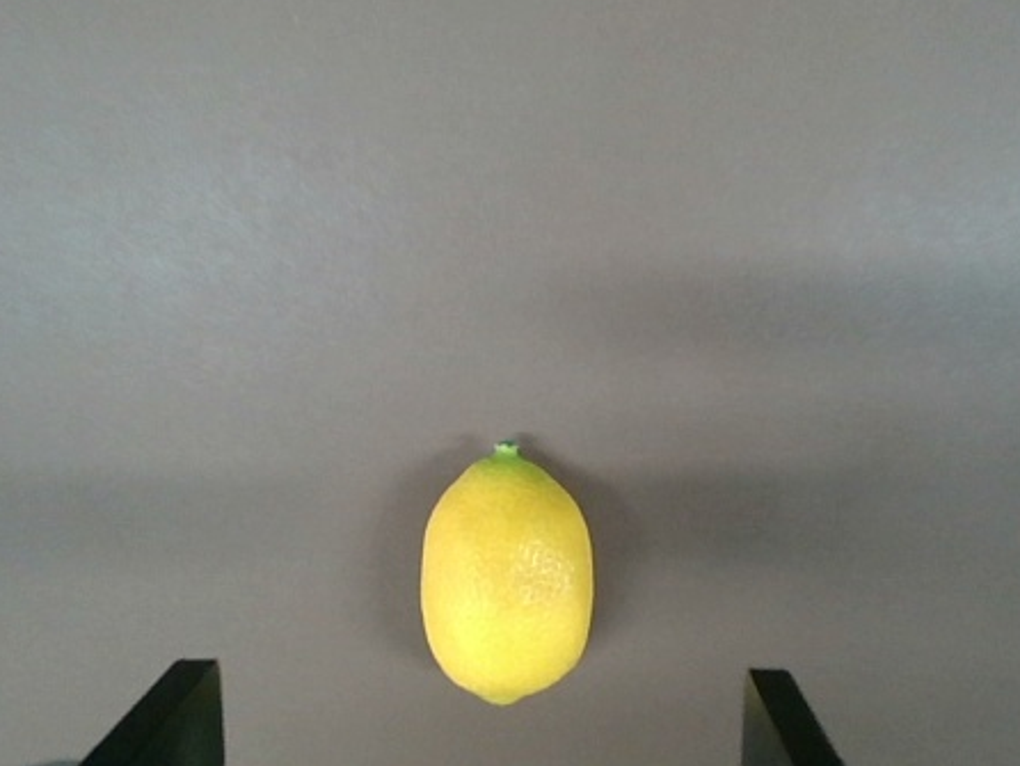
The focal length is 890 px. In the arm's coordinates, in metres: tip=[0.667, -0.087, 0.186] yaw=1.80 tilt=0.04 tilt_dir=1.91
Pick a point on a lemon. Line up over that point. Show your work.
Lemon: at (506, 575)
Where the gripper would land: (492, 528)
Offset right in the picture ≈ 0.005 m
Offset up in the picture ≈ -0.014 m
Picture right, in the arm's axes = (cos(yaw), sin(yaw)) = (cos(1.80), sin(1.80)) = (-0.227, 0.974)
Picture up, in the arm's axes = (-sin(yaw), cos(yaw)) = (-0.974, -0.227)
Move = offset right × picture right + offset up × picture up = 0.005 × (-0.227, 0.974) + (-0.014) × (-0.974, -0.227) = (0.013, 0.008) m
New position = tip + move = (0.667, -0.087) + (0.013, 0.008) = (0.680, -0.079) m
Distance to move = √(0.013² + 0.008²) = 0.015 m
Lined up already (within 0.02 m)? 0.015 < 0.02, so yes
